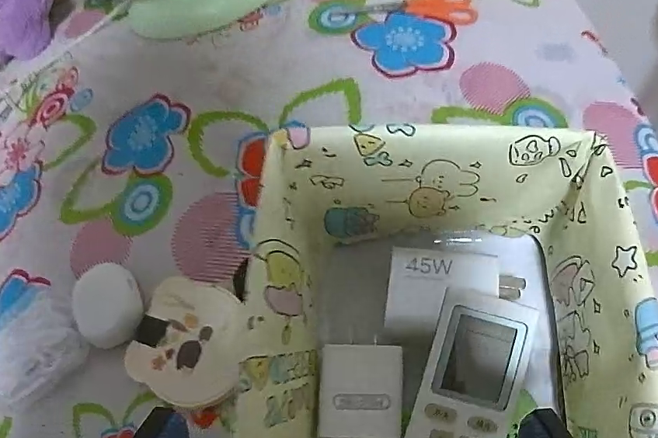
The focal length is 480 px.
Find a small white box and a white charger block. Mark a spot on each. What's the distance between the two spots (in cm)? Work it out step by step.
Small white box: at (423, 276), depth ~ 23.6 cm
White charger block: at (362, 377), depth ~ 22.1 cm
Gap across the image ~ 5.7 cm
Depth gap = 23.6 - 22.1 = 1.5 cm
Distance = sqrt(gap across the image**2 + depth gap**2) = sqrt(5.7**2 + 1.5**2) = 5.9 cm
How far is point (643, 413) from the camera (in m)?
0.150
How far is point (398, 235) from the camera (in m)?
0.268
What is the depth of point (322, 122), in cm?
32.4
